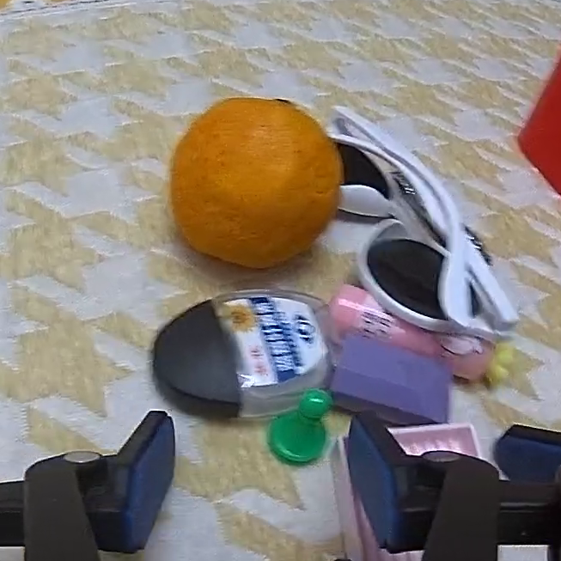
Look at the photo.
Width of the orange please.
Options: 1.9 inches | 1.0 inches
1.9 inches
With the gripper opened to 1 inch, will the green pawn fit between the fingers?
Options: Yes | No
Yes
